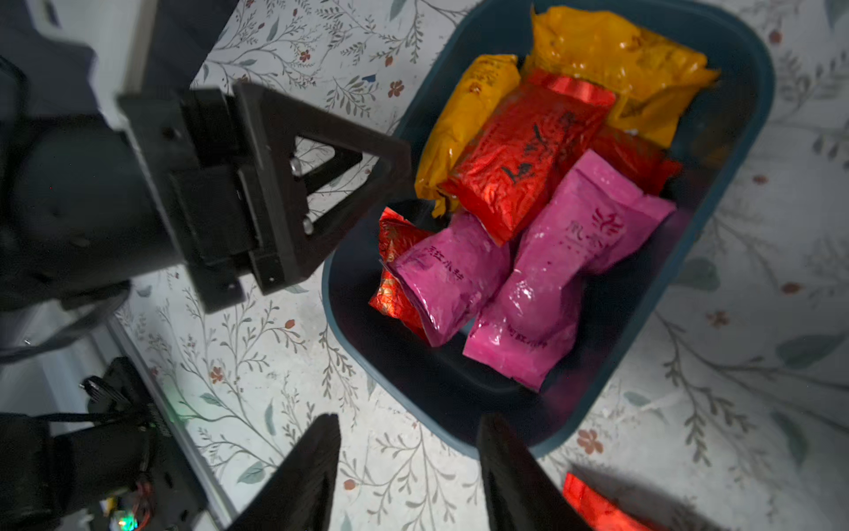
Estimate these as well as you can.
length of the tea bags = 10 centimeters
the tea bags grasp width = 5 centimeters
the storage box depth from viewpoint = 13 centimeters
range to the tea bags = 16 centimeters
